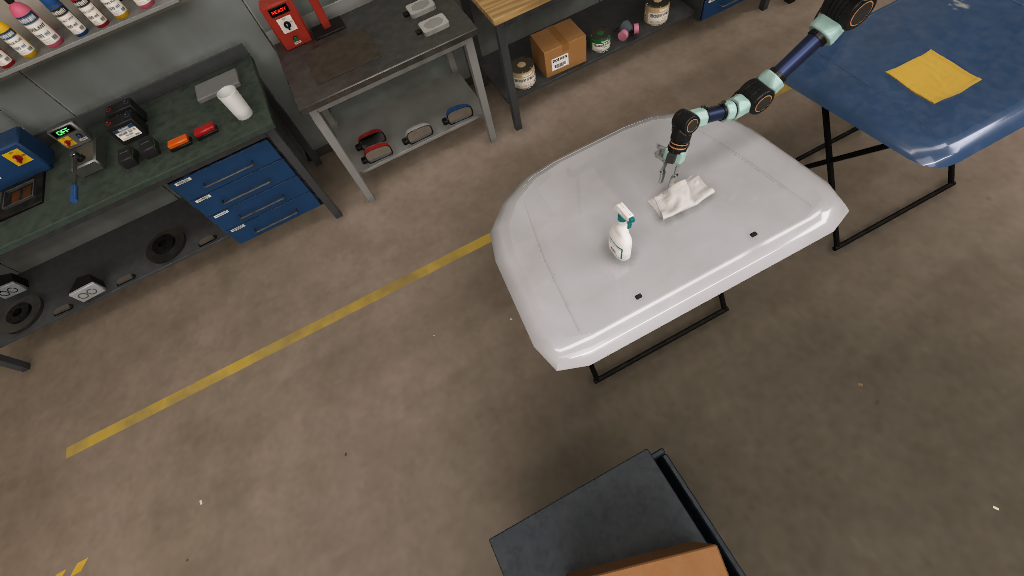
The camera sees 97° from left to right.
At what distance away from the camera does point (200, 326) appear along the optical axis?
2983mm

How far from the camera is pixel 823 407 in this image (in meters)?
2.181

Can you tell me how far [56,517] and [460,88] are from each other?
11.798ft

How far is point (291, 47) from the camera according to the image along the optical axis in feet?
8.964

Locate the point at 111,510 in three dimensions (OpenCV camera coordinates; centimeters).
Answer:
(-220.6, 122.6, 249.3)

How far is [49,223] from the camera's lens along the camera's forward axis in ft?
7.704

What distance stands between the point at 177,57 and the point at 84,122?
670mm

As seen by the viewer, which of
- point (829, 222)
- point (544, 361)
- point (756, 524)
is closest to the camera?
point (829, 222)

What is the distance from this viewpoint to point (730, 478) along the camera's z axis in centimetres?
210.2

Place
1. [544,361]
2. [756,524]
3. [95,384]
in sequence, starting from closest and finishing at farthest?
1. [756,524]
2. [544,361]
3. [95,384]

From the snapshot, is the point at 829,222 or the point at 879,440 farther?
the point at 879,440

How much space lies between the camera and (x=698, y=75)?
334.3 centimetres

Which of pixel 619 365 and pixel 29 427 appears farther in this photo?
pixel 29 427

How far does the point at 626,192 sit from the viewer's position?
1870mm

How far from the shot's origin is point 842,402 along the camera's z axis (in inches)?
85.74

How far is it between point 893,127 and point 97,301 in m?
4.447

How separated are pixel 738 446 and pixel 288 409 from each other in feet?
7.915

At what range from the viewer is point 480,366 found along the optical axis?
2.549 meters

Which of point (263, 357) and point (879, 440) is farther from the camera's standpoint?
point (263, 357)

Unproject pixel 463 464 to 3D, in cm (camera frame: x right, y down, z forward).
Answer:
(-24.8, 90.4, 231.7)

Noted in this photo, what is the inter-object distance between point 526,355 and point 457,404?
46.3cm

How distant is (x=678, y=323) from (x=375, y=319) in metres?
1.787

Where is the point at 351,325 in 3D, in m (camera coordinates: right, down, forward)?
(-0.995, 0.233, 2.806)
